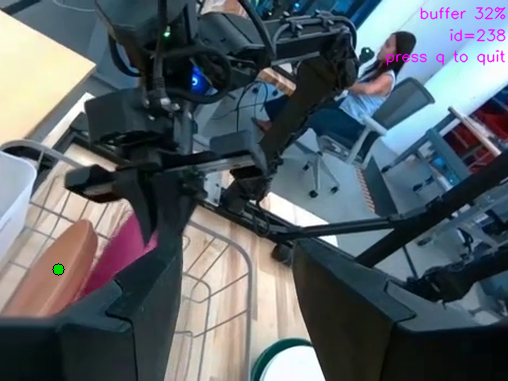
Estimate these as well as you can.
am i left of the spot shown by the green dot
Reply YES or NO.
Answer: NO
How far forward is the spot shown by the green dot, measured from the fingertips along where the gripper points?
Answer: 0.200 m or so.
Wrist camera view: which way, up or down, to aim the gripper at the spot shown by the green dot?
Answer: That's a move down.
